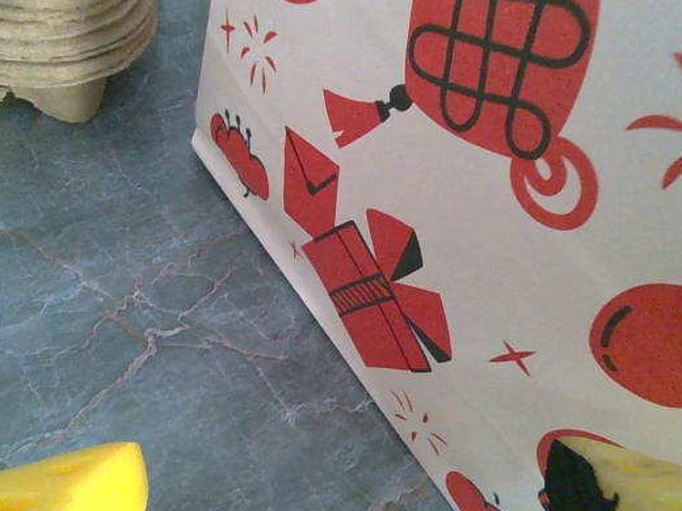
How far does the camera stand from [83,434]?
0.496ft

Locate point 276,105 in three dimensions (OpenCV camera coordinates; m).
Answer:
(-0.019, -0.043, 0.151)

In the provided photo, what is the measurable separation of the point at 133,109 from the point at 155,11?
4.8 centimetres

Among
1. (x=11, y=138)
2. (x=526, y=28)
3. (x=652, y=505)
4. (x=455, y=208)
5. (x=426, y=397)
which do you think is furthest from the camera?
(x=11, y=138)

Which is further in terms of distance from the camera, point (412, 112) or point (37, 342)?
point (37, 342)

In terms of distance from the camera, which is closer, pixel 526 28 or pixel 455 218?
pixel 526 28

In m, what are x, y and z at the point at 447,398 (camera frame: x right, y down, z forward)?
(0.029, 0.039, 0.138)

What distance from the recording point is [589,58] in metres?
0.09

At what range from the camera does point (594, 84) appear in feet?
0.28

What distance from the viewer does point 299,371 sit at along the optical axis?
0.18m

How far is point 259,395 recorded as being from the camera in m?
0.17

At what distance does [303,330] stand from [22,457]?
9.4cm

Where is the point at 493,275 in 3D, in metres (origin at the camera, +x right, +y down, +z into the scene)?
(0.032, 0.004, 0.108)

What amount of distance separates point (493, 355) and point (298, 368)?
0.08 m

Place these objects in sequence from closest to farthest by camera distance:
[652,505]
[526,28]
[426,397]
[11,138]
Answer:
[652,505] → [526,28] → [426,397] → [11,138]

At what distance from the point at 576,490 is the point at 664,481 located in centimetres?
1.3

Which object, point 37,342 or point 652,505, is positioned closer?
point 652,505

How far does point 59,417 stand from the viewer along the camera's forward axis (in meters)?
0.15

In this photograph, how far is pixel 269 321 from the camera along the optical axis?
0.19 meters

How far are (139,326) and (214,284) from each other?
30 millimetres

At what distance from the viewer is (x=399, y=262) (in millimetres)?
130

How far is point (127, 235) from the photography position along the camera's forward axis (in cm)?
18.8

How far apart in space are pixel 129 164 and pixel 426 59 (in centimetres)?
14.0
